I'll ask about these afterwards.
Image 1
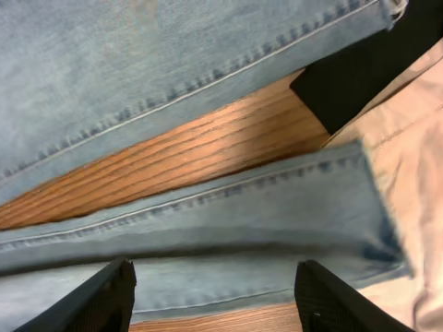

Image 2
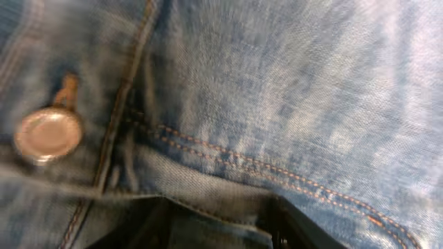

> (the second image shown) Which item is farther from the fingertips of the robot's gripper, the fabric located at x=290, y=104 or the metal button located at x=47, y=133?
metal button
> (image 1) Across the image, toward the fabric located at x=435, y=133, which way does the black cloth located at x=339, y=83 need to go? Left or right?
right
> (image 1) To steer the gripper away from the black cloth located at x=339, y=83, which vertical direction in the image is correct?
down
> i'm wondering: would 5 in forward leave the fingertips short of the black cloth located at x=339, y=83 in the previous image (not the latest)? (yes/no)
yes
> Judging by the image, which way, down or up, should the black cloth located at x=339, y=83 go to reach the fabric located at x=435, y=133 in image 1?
down
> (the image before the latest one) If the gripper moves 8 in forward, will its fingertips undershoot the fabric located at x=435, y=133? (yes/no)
no
